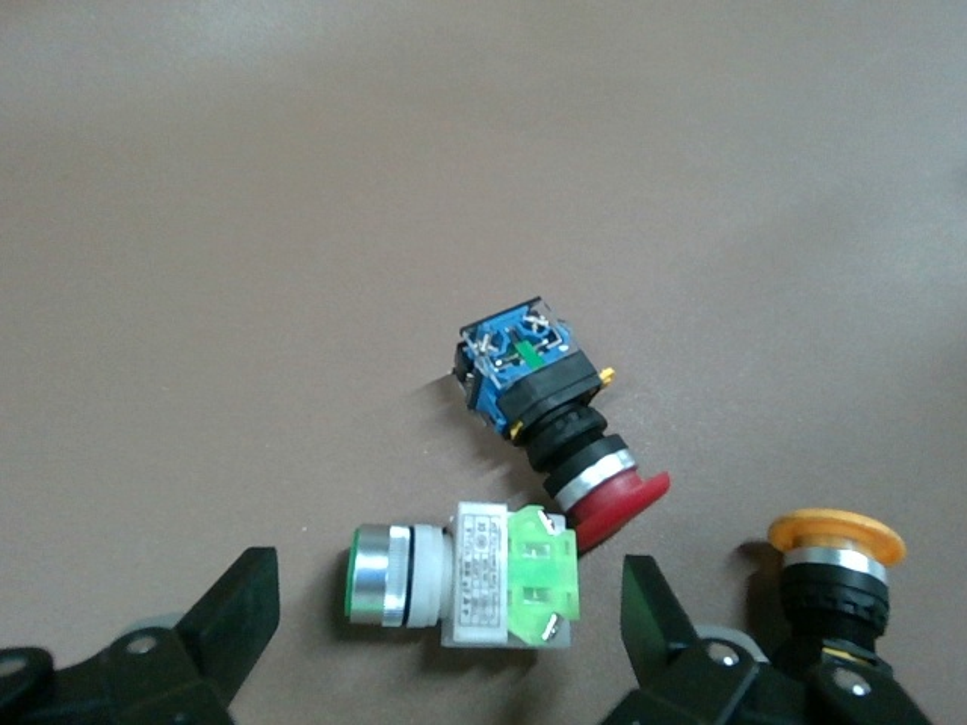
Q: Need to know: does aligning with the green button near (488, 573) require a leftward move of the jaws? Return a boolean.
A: False
